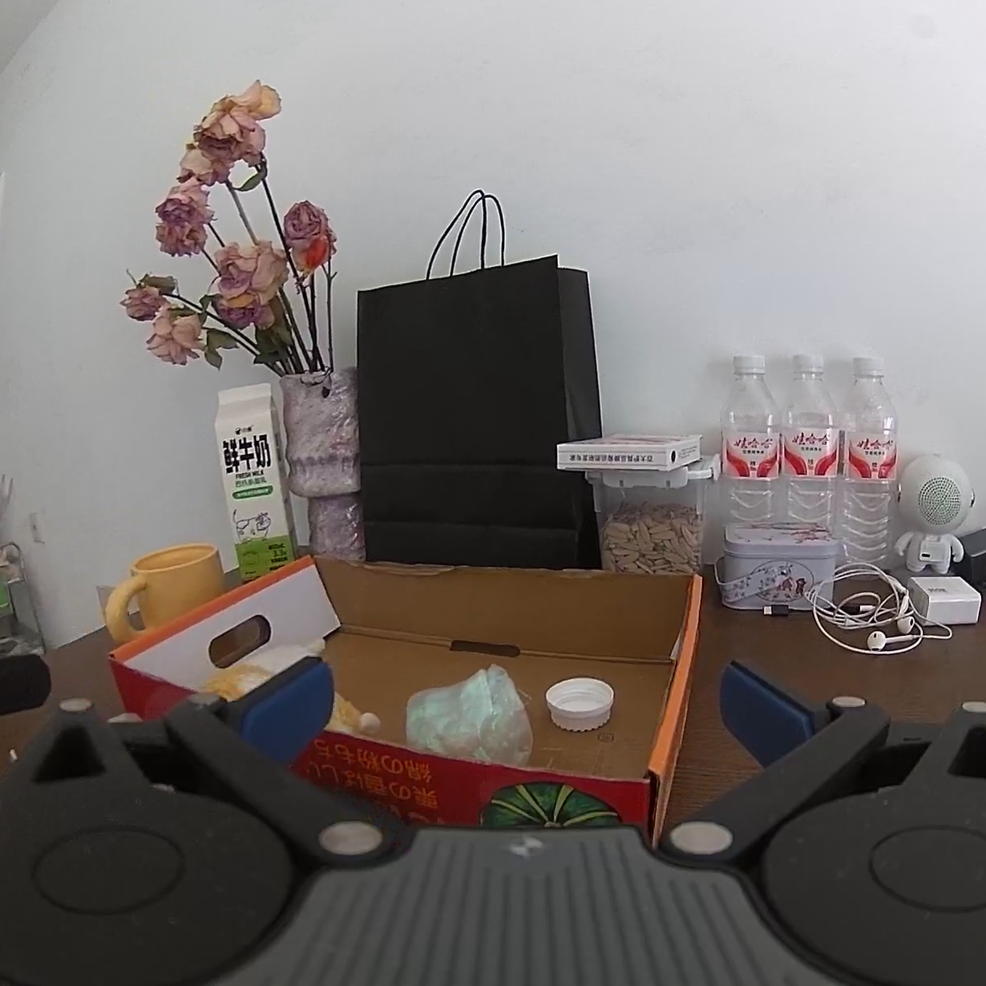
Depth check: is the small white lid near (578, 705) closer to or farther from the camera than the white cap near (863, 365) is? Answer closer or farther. Closer.
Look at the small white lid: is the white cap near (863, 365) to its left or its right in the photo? Right.
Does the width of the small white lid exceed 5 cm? No.
